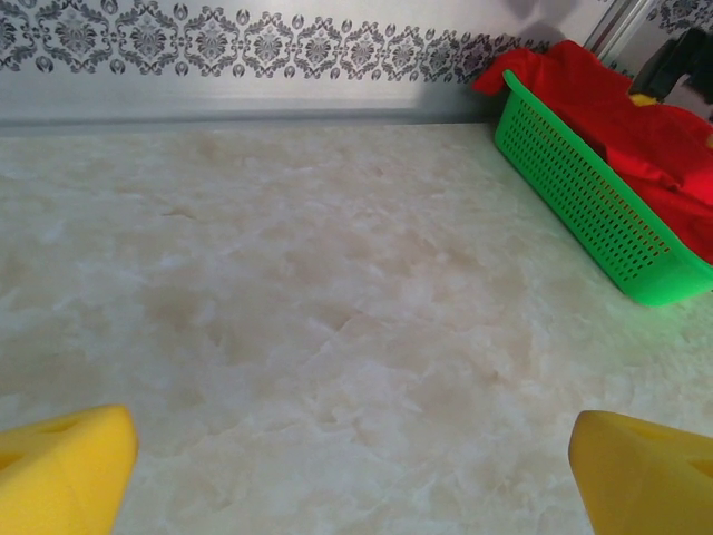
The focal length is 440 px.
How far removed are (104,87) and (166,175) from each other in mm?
117

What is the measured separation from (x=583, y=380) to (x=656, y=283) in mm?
133

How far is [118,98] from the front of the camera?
442 millimetres

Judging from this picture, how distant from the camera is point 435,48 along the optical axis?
562mm

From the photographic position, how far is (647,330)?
1.537ft

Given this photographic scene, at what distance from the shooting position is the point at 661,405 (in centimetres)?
40.9

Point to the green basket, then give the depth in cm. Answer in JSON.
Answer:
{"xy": [579, 200], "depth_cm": 49.8}

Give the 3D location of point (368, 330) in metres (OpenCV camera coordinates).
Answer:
(0.016, 0.050, 0.369)

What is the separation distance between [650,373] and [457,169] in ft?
1.004

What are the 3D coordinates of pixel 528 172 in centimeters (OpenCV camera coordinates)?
(23.0, -12.7, 55.9)

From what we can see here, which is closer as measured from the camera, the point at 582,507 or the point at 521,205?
the point at 582,507

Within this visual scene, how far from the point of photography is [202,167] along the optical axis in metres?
0.429

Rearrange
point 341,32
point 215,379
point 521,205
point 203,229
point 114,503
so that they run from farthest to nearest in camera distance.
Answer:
point 521,205 > point 341,32 > point 203,229 > point 215,379 > point 114,503

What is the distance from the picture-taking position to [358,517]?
279 mm

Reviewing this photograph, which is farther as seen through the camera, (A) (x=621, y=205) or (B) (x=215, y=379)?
(A) (x=621, y=205)

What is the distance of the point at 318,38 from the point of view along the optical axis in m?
0.485

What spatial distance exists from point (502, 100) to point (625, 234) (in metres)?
0.325

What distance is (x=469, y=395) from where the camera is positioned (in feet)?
1.173
